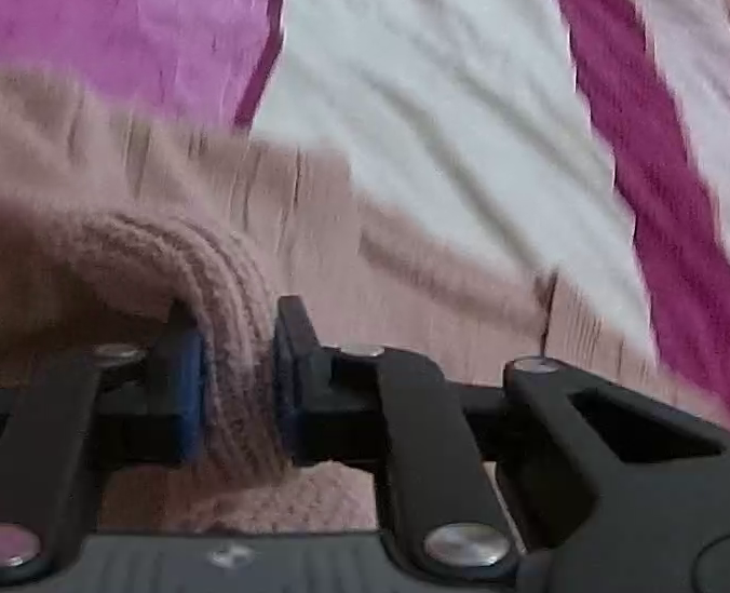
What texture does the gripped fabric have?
Ribbed
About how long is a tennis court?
About 24 metres
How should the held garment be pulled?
Gently, to avoid stretching it
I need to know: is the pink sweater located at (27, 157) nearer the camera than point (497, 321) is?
Yes
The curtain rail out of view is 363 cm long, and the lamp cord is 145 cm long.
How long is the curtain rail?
The curtain rail is 363 cm long.
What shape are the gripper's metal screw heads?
The metal screw heads are round.
